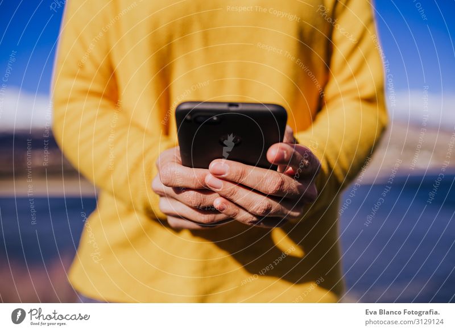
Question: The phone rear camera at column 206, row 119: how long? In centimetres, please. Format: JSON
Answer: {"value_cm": 1.9}

